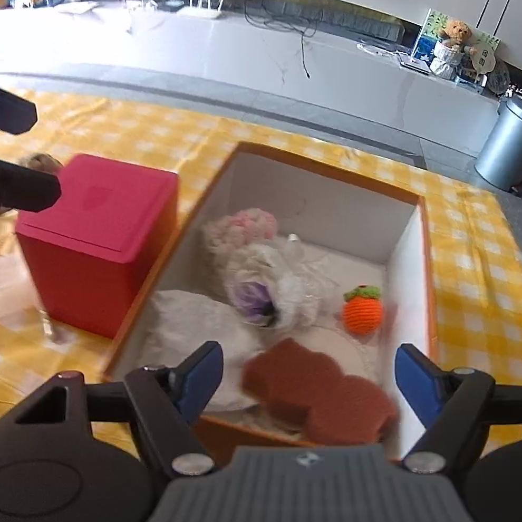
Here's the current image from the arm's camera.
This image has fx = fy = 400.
**Relative to the photo, should the orange-rimmed box @ [370, 225] be pushed down or up so it arrives at the brown sponge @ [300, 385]?**
down

**Is the crocheted orange fruit @ [361, 311] less than 8 centimeters in width?**
yep

**In the wrist camera image, does the red cube box @ [92, 249] need to be moved right or left to be at the orange-rimmed box @ [370, 225]?**
right

**For the red cube box @ [92, 249] to reach the location of the brown sponge @ [300, 385], what distances along the camera's left/right, up/down and forward/back are needed? (in cm) Round it.**
15 centimeters right / 11 centimeters down / 4 centimeters forward

**Left or right: which way does the crocheted orange fruit @ [361, 311] travel to reach the red cube box @ [92, 249] in this shot?**
left

